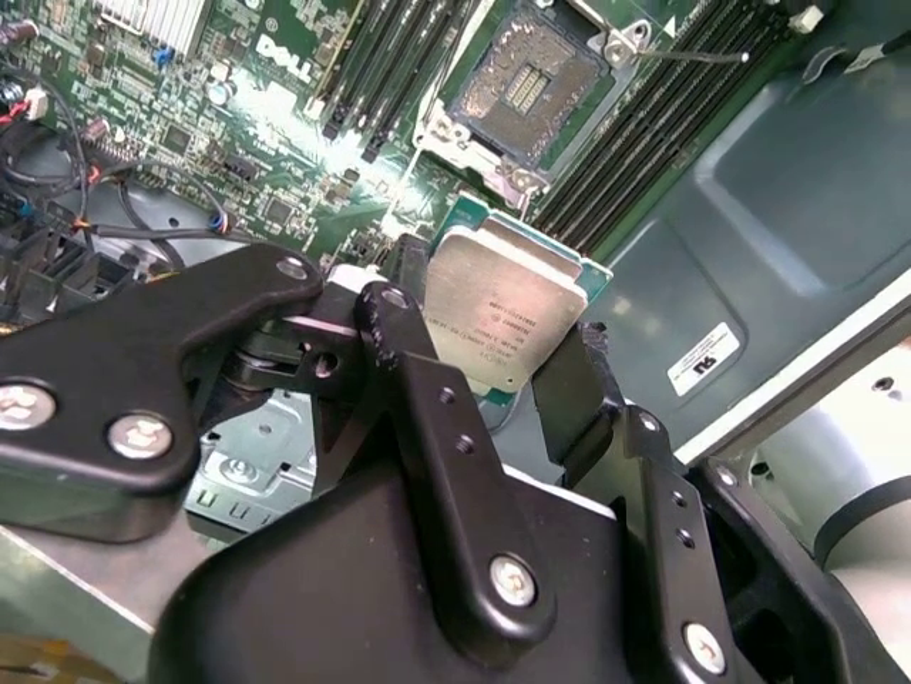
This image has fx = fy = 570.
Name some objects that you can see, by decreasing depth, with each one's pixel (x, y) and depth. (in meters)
black cable: [167, 248], 0.295 m
black memory slot: [631, 188], 0.288 m
black memory slot: [587, 171], 0.282 m
black cable: [103, 231], 0.281 m
green motherboard: [332, 131], 0.273 m
black memory slot: [390, 114], 0.267 m
metal CPU socket: [533, 76], 0.257 m
black memory slot: [689, 77], 0.256 m
black memory slot: [357, 63], 0.255 m
black memory slot: [410, 39], 0.249 m
metal CPU socket: [498, 302], 0.146 m

